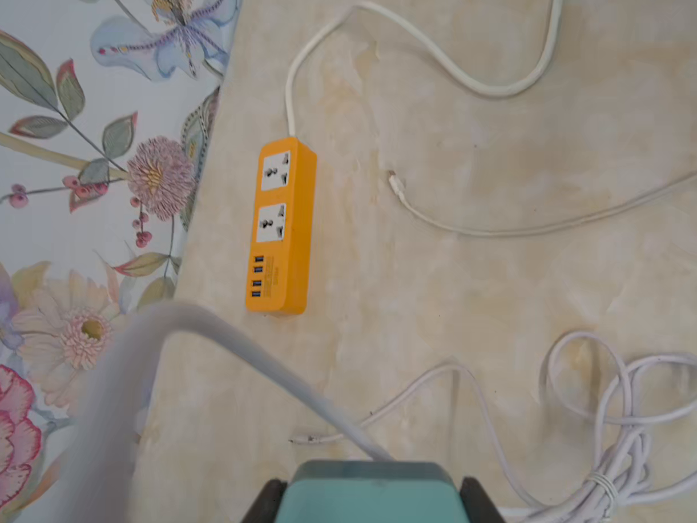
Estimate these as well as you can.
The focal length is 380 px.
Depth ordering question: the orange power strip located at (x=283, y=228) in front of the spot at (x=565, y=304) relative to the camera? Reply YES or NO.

NO

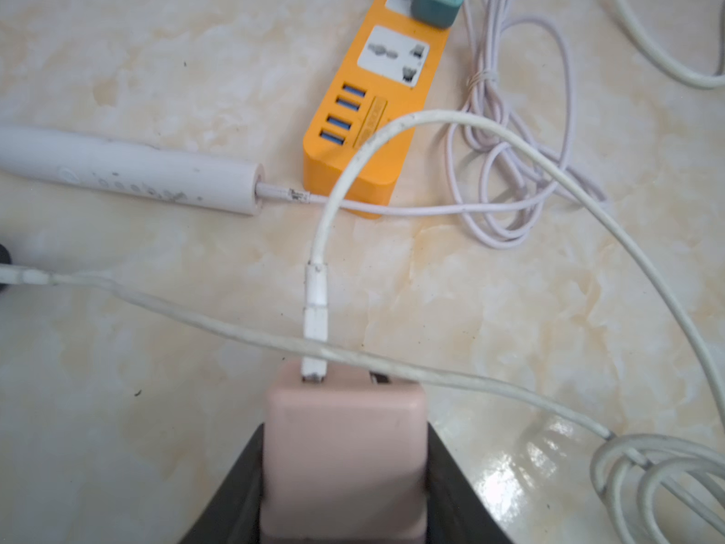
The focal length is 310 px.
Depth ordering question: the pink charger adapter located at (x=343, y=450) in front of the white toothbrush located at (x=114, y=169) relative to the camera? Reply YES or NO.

YES

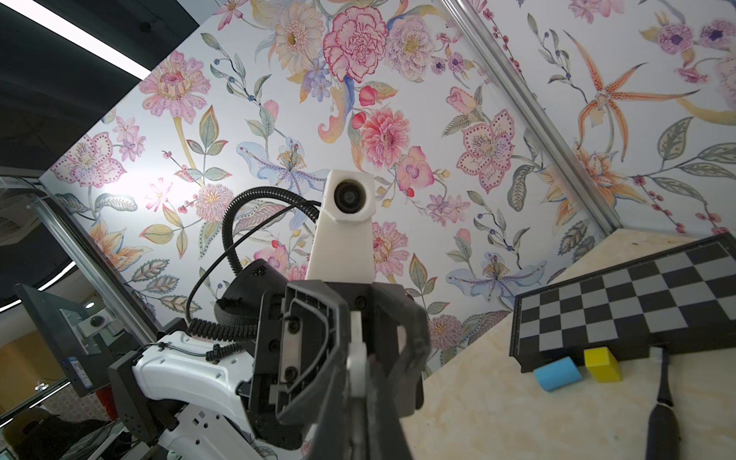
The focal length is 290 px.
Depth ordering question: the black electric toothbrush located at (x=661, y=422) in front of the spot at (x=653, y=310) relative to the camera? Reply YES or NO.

YES

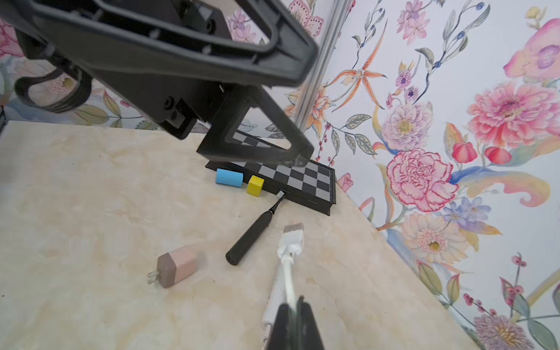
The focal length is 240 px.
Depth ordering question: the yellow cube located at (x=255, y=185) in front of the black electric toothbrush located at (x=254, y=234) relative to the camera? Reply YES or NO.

NO

